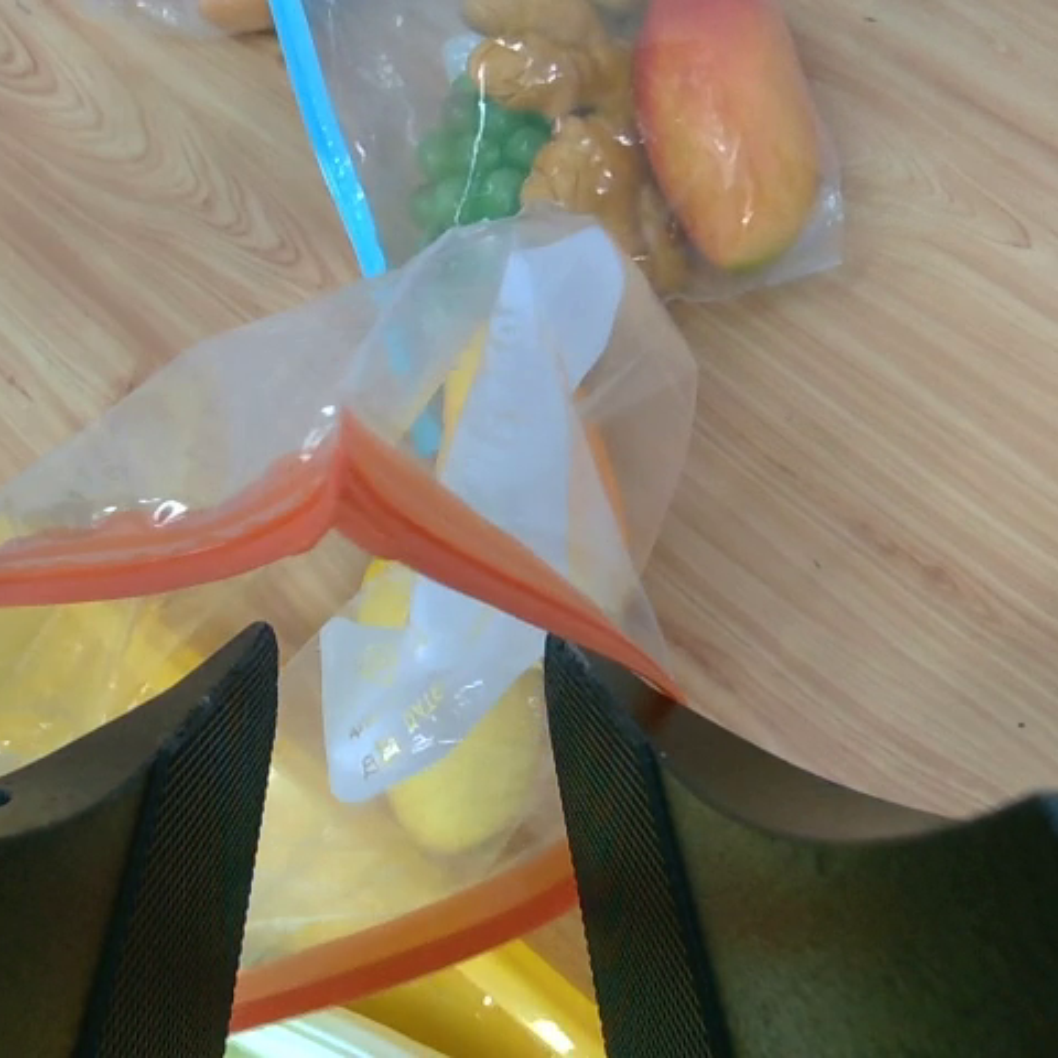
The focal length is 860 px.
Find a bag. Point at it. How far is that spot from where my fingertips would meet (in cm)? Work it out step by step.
Where the fingertips would meet: pixel (411, 642), depth ~ 14.9 cm
Bag: pixel (660, 120), depth ~ 29.0 cm
Forward = object depth - fingertip depth = 29.0 - 14.9 = 14.1 cm
Right of the fingertips ~ 8.4 cm
Down from the fingertips ~ -15.9 cm
Straight-line distance = sqrt(forward**2 + right**2 + down**2) = sqrt(14.1**2 + 8.4**2 + (-15.9)**2) = 22.9 cm
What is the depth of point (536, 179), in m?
0.298
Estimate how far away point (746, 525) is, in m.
0.317
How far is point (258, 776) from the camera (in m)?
0.127
